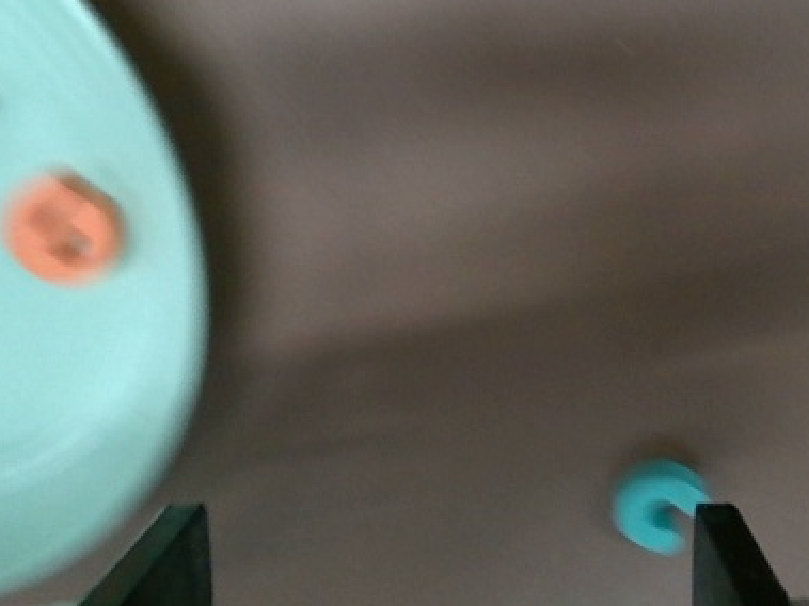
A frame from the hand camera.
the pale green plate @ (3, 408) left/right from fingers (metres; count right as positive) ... -0.12
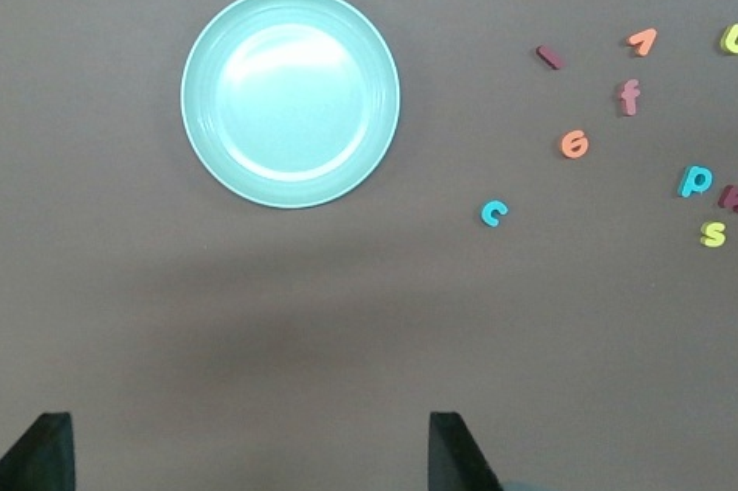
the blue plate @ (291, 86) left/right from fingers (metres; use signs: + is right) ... 0.01
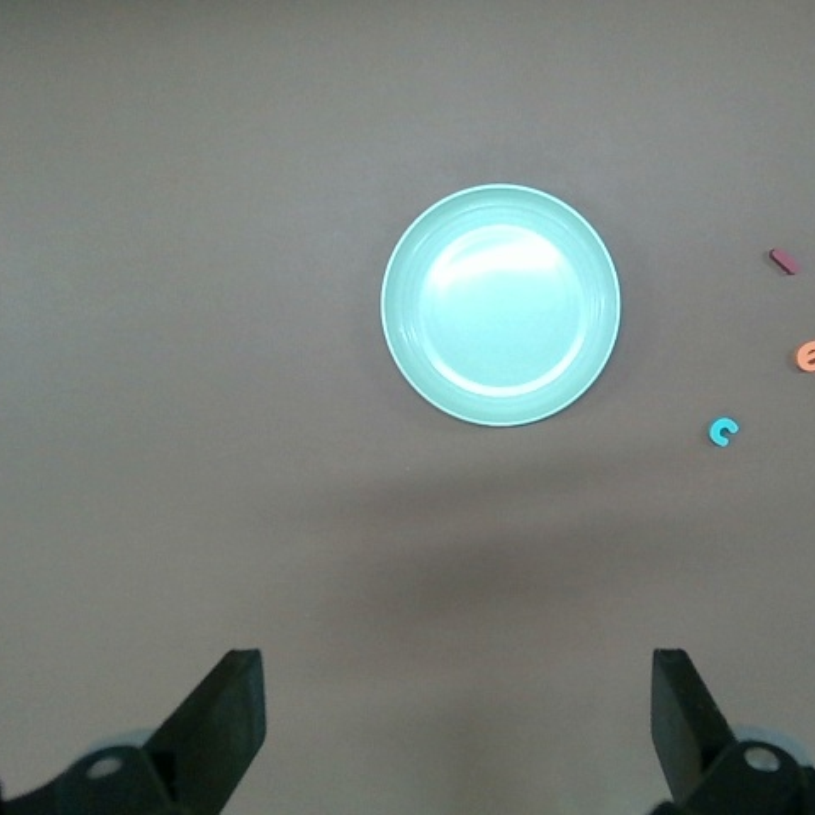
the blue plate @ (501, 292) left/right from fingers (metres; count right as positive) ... 0.01
